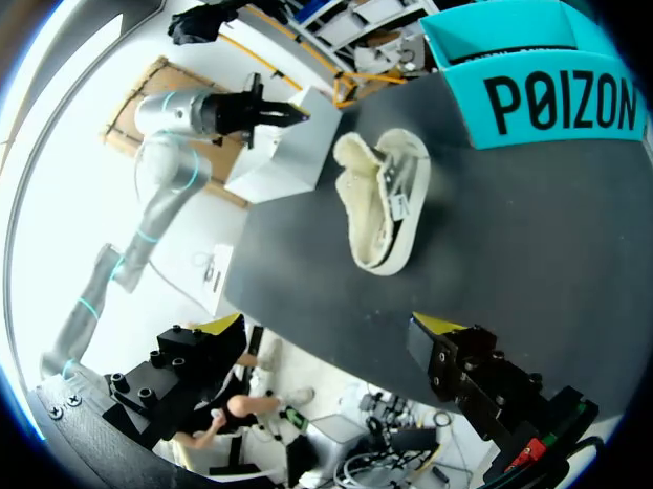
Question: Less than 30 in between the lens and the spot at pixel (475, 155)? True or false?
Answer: true

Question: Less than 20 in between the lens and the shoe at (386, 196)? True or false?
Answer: true

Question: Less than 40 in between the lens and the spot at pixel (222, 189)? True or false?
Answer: false

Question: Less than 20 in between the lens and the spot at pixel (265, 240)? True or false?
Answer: false

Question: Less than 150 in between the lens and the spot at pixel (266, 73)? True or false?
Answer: true

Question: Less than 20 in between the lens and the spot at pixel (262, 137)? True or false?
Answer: false

